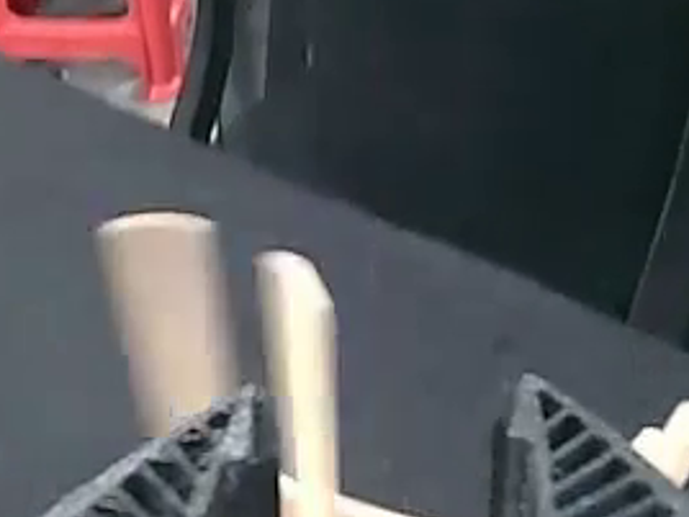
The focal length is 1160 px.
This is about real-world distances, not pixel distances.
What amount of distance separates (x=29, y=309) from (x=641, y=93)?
370 mm

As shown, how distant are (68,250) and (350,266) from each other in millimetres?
105

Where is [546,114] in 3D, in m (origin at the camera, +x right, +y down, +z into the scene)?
(0.117, -0.084, 0.675)

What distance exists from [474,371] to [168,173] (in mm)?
152

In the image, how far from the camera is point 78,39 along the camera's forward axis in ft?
5.046

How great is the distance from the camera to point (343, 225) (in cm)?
44.8

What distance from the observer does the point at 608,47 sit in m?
0.629

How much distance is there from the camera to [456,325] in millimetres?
412

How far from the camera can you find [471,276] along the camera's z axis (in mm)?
430

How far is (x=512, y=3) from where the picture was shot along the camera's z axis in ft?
2.119

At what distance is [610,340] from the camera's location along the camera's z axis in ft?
1.341

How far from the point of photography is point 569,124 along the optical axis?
67.0 centimetres

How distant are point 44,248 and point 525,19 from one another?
1.074 feet

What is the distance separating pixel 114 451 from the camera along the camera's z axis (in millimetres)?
371

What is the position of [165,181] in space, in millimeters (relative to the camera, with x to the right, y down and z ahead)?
(-71, -31, 464)

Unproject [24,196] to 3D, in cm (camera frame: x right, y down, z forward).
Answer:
(-12.4, -2.4, 45.5)
